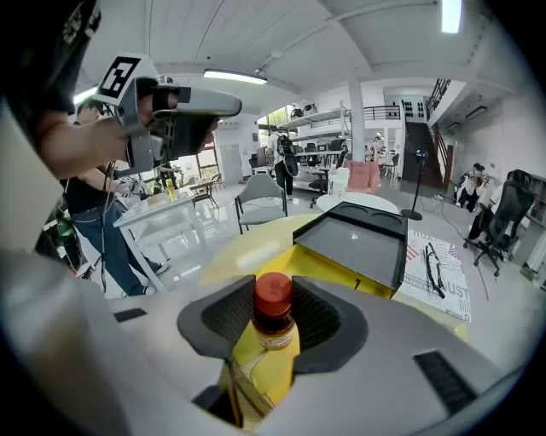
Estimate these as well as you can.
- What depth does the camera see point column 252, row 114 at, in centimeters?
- From where the picture was taken, point column 252, row 114 is about 407.5 cm away.
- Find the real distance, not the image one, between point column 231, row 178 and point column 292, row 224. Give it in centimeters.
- From point column 231, row 178 to point column 292, row 224 it is 589.5 cm.
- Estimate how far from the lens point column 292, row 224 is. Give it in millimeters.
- From the viewpoint of this photo, point column 292, row 224 is 449 mm away.
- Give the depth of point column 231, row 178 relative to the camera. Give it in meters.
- The camera is separated from point column 231, row 178 by 5.716 m.
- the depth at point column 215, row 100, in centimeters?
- Point column 215, row 100 has a depth from the camera of 11.6 cm.
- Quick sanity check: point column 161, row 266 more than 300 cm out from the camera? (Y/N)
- N
